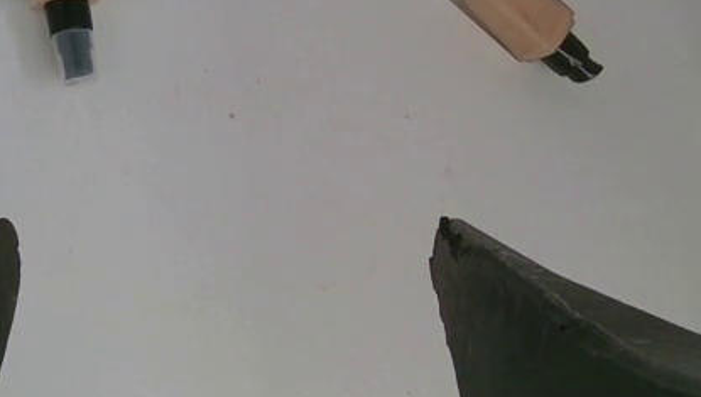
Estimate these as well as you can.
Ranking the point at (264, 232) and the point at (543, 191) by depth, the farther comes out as the point at (543, 191).
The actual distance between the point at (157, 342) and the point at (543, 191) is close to 0.25 m.
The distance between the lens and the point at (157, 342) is 0.38 m.
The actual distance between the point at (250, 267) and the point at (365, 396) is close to 0.10 m.
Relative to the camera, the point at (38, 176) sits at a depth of 0.36 m.
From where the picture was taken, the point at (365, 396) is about 0.42 m away.
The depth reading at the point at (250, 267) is 0.40 m.
